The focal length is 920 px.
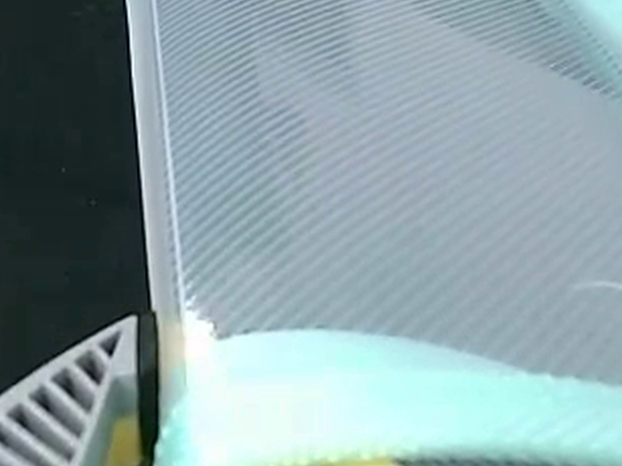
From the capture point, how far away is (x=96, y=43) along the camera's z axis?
24.6 centimetres

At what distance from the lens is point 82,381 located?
110mm

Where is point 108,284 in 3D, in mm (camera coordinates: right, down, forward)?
(-49, 13, 221)

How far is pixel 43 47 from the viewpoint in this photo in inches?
9.54

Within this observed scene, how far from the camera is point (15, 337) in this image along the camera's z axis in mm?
212

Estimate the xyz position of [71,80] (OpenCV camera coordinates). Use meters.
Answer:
(-0.064, -0.041, 0.240)

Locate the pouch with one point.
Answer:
[428,209]

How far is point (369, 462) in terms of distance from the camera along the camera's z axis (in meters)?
0.102

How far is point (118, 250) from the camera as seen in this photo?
0.736 feet

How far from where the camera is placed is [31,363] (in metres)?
0.210

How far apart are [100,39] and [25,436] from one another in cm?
16.8

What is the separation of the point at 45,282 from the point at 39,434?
12.2cm

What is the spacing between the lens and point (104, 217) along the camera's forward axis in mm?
227
